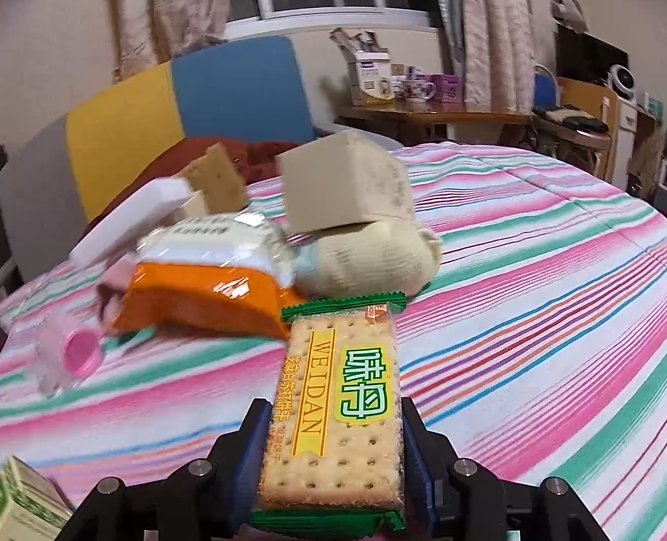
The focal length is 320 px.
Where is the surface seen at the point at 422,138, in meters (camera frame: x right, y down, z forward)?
(0.237, -0.365, 0.796)

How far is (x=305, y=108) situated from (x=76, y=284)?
803 millimetres

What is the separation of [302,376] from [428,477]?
6.2cm

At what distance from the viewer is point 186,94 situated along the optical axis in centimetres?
75.2

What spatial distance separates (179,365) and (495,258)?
212mm

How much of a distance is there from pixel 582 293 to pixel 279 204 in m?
0.287

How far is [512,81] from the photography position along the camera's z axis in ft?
3.503

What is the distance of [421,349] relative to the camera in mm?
144

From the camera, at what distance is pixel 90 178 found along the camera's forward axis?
720 mm

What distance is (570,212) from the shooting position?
0.848ft

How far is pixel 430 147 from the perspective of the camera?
45.4 cm

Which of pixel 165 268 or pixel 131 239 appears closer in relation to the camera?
pixel 165 268

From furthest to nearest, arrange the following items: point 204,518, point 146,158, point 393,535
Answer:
point 146,158 > point 393,535 > point 204,518

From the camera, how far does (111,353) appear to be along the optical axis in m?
0.174

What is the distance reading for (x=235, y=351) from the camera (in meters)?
0.162

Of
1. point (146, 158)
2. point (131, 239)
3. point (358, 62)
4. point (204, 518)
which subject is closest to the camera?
point (204, 518)

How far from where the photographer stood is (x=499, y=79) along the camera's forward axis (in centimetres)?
109.5

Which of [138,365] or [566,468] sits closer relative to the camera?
[566,468]

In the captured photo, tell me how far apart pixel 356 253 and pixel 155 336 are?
139mm

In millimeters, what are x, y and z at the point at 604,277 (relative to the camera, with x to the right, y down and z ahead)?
(196, -5, 170)

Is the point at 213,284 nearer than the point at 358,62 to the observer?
Yes

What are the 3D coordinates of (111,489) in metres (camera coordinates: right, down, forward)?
(-0.058, 0.053, 0.052)
